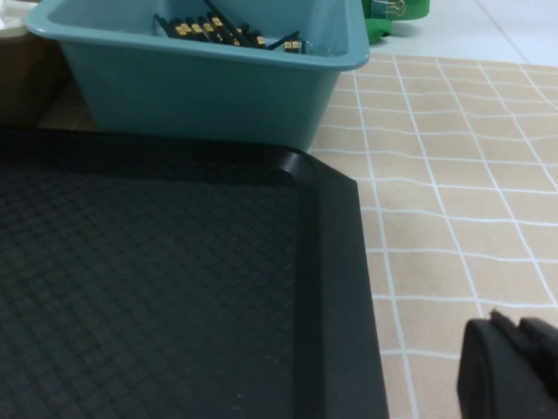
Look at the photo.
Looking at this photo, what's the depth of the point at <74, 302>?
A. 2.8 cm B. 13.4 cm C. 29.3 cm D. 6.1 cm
C
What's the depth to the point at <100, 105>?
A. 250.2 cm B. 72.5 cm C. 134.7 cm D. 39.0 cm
D
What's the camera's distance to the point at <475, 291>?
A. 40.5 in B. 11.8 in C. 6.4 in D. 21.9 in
B
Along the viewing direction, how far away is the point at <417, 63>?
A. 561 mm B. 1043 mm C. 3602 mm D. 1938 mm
A
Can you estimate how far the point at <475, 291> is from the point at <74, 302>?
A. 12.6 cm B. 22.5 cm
B
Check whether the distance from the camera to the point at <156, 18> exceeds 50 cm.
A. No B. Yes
B
